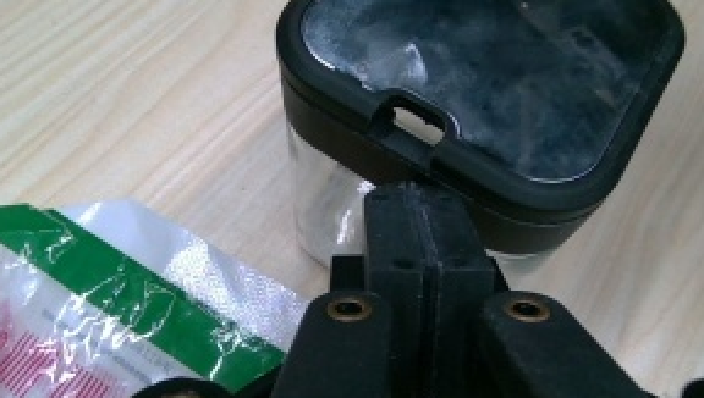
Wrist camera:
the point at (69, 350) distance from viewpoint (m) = 0.103
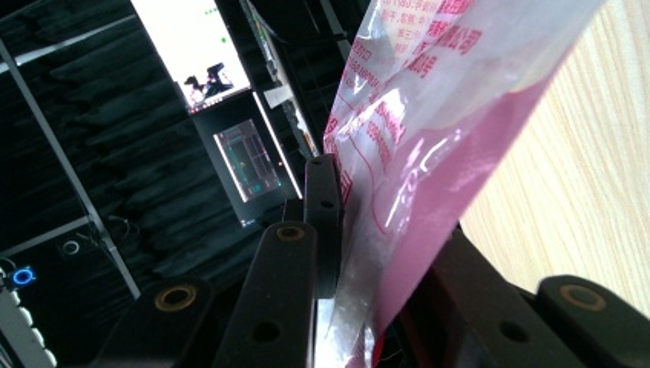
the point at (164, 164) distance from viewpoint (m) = 2.492
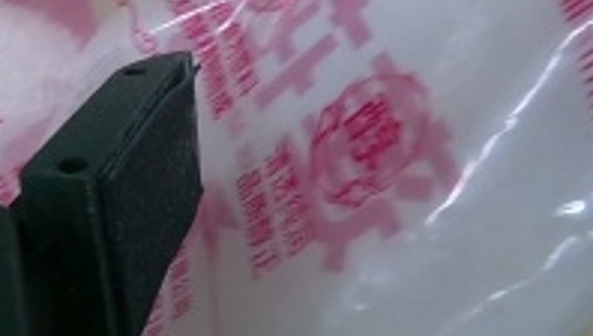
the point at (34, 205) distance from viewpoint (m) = 0.071
